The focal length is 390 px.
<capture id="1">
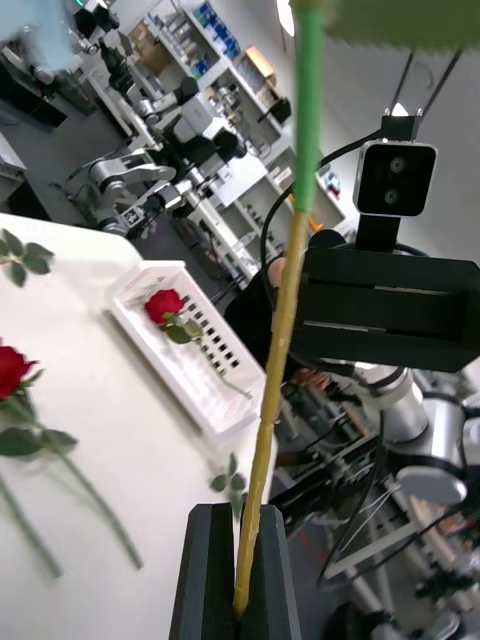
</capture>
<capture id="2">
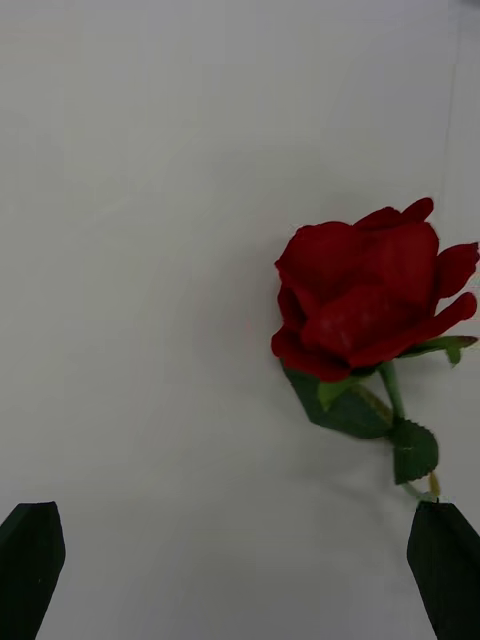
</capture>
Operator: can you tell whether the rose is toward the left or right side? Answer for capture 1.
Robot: left
